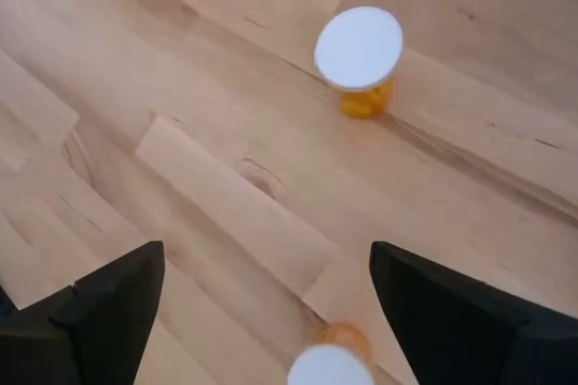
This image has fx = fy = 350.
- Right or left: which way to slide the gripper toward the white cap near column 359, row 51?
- My answer: right.
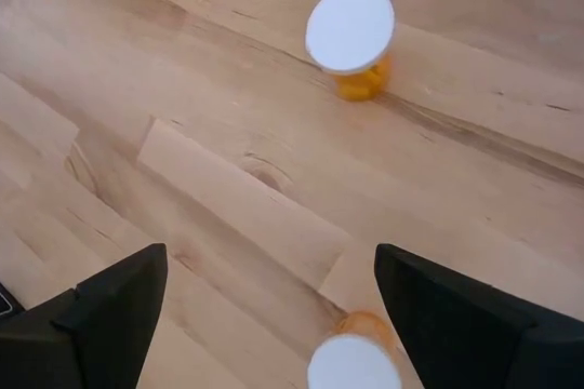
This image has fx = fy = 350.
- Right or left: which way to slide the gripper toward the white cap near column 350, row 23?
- My answer: right.
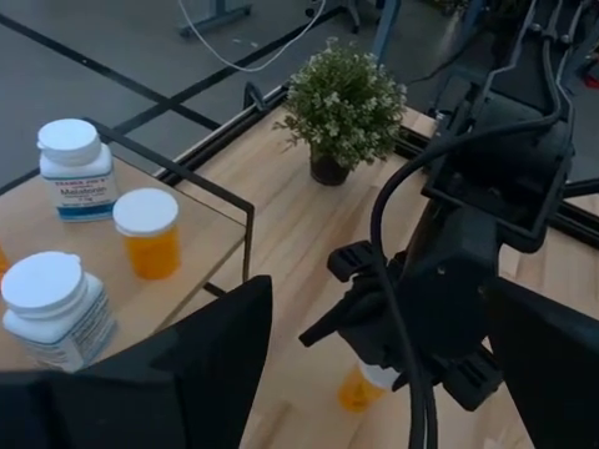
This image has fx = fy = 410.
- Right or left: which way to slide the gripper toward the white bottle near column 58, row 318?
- My answer: left.
